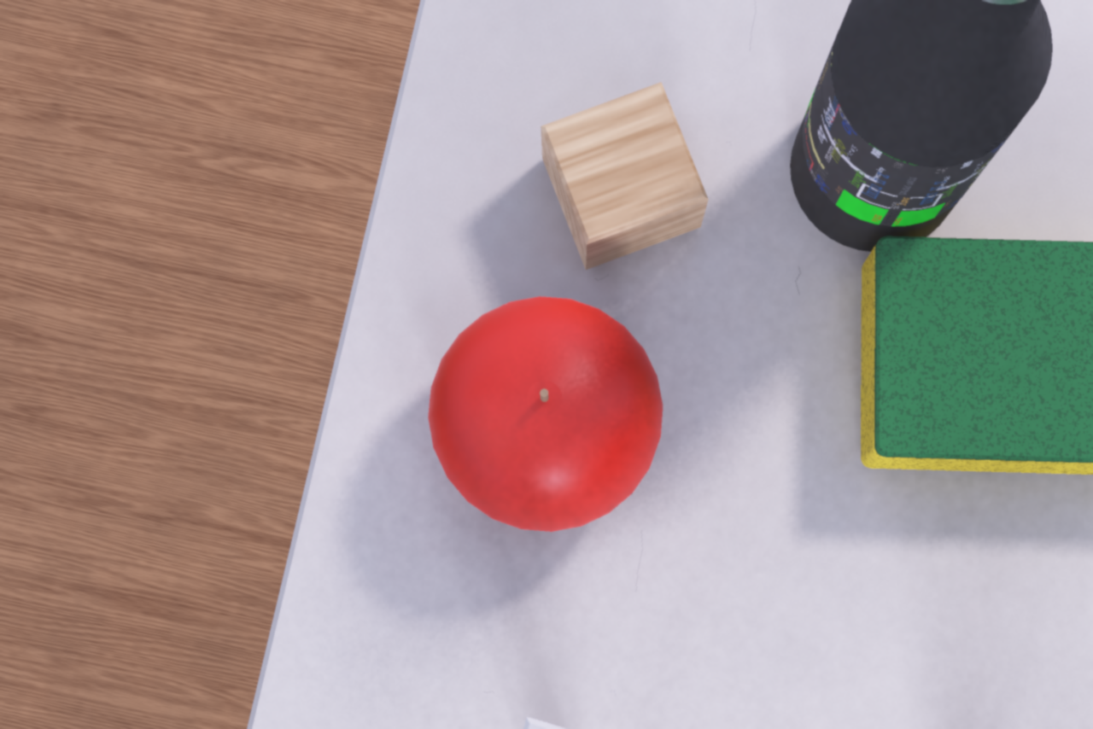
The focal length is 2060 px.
<question>If I'm looking through this camera, how far away is the block at (623, 175) in centimeters?</question>
<answer>67.8</answer>
<question>Can you measure the spot at pixel (838, 147) to the block at (623, 175) in centimeters?</question>
<answer>7.9</answer>
<question>is the spot at pixel (684, 168) nearer to camera compared to the spot at pixel (234, 97)</question>
<answer>Yes.</answer>
